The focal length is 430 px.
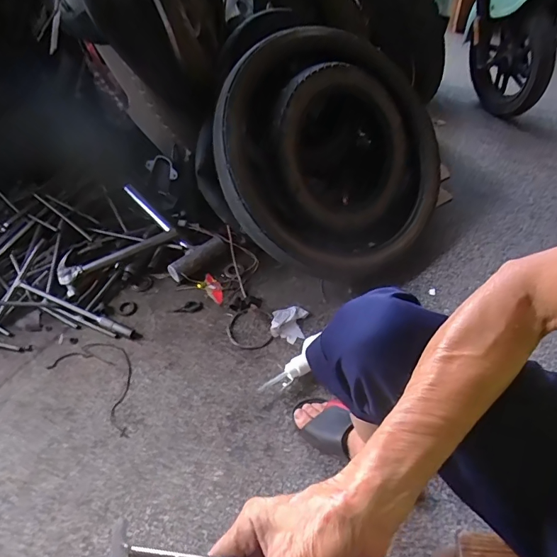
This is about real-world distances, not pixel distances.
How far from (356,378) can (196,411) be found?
1.745 ft

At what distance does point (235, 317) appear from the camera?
95.1 cm

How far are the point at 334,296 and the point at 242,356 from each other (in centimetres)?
27.4

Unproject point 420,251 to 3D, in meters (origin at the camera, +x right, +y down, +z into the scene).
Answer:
(0.361, -0.067, 1.089)

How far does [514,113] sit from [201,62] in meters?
1.312

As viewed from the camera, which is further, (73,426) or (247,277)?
(247,277)

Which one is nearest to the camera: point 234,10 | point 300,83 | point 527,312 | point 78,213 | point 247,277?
point 527,312

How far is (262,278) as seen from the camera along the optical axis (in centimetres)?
103.6

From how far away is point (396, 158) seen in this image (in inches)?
43.64

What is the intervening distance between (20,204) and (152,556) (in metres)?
1.175

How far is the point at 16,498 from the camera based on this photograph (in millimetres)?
722

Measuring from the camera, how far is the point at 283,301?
0.997m

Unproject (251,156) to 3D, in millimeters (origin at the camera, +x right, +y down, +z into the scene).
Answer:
(-56, -259, 908)

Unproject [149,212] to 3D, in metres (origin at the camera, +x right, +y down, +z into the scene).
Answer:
(-0.346, -0.176, 1.154)

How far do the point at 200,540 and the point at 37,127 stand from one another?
3.583ft

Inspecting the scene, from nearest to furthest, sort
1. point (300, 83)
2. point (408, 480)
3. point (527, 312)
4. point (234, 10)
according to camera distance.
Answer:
point (408, 480)
point (527, 312)
point (300, 83)
point (234, 10)

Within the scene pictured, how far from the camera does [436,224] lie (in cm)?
112.9

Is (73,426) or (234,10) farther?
(234,10)

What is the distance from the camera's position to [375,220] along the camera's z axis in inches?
42.00

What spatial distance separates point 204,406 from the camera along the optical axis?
819 millimetres

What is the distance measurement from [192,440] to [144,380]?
16.6cm

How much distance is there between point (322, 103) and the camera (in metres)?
1.055

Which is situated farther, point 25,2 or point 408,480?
point 25,2
